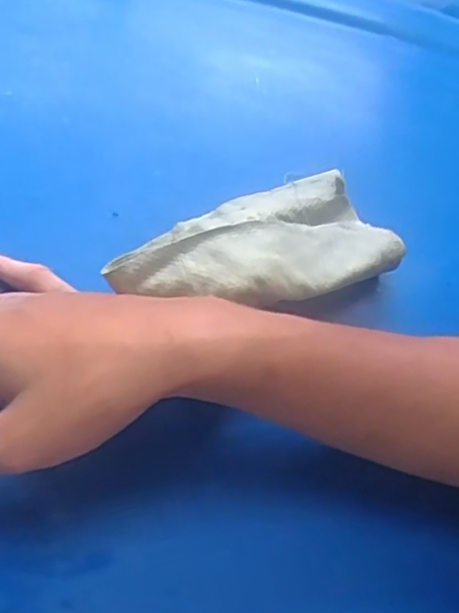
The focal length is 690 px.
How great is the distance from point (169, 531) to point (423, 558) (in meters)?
0.13

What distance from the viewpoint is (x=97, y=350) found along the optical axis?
0.27 metres

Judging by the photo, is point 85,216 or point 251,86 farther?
point 251,86

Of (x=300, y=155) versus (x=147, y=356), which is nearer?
(x=147, y=356)

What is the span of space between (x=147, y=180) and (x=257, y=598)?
0.739 feet

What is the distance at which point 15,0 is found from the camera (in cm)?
43.5

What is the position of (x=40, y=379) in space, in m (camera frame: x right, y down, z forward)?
(-0.072, 0.028, 0.269)

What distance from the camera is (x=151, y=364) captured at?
268 mm

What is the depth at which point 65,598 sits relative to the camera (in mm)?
318

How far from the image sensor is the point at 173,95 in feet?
1.38

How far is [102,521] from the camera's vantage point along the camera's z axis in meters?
0.33

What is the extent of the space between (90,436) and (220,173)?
0.19 meters

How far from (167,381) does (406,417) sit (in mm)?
107

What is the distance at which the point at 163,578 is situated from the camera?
1.063ft

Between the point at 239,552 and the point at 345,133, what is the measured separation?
261 mm

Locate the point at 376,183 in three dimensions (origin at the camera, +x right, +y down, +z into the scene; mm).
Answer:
(93, -77, 426)

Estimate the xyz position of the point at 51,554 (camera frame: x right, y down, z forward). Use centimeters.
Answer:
(-8.0, 11.1, 32.3)

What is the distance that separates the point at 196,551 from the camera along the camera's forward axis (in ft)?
1.08

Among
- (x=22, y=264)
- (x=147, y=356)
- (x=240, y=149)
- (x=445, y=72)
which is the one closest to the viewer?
(x=147, y=356)

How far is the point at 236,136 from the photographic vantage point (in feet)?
1.38

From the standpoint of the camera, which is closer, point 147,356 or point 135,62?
point 147,356

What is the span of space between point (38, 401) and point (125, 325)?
43 millimetres

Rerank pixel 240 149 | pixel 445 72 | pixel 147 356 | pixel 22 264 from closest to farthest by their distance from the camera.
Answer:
pixel 147 356 < pixel 22 264 < pixel 240 149 < pixel 445 72
